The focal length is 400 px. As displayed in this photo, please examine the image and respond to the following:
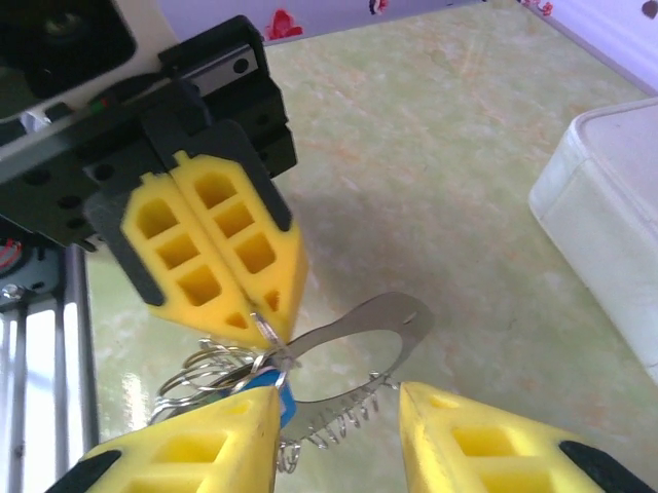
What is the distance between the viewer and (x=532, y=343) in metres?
0.331

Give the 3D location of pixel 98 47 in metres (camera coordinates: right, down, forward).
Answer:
(-0.063, -0.053, 0.106)

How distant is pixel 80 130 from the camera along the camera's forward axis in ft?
0.403

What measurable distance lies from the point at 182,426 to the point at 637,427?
0.354 meters

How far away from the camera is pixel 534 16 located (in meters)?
0.642

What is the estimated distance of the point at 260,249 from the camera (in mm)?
126

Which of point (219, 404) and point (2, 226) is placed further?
point (2, 226)

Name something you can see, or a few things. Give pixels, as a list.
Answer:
- keyring (401, 314)

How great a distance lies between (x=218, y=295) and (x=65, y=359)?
0.929 ft

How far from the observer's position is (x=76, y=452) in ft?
0.936

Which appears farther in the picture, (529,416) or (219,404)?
(529,416)

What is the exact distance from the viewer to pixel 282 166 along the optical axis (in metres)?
0.190

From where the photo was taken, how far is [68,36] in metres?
0.097

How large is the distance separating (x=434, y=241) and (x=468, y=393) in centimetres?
14.4

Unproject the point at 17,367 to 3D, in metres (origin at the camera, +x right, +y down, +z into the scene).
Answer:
(-0.252, 0.096, 0.318)

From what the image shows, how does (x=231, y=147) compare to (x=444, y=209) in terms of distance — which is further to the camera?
(x=444, y=209)

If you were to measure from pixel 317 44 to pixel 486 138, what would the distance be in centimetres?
29.0

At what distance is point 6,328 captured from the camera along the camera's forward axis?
33.5 centimetres
